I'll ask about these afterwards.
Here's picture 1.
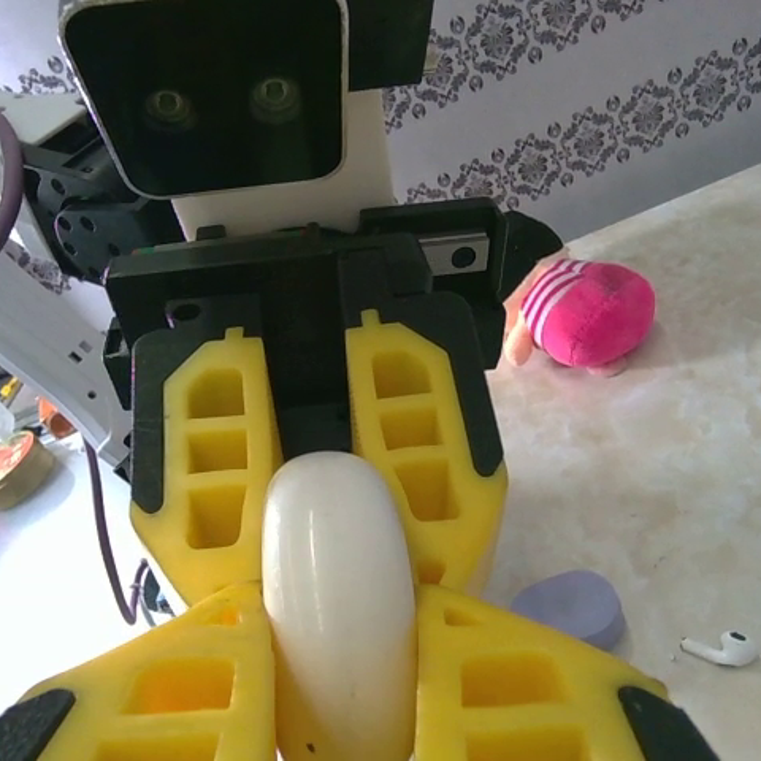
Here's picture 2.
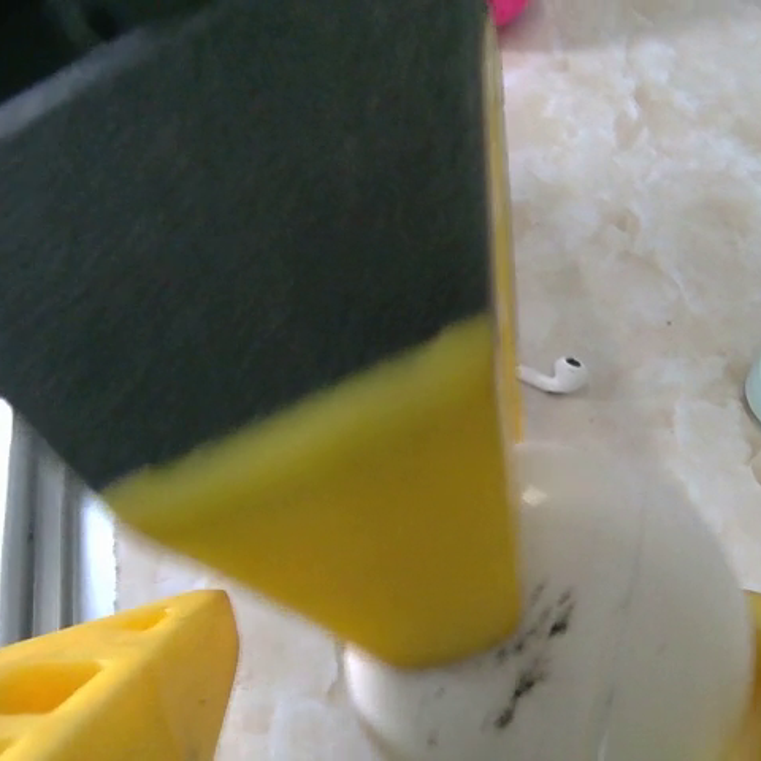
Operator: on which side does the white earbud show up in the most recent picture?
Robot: right
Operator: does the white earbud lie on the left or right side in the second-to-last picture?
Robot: right
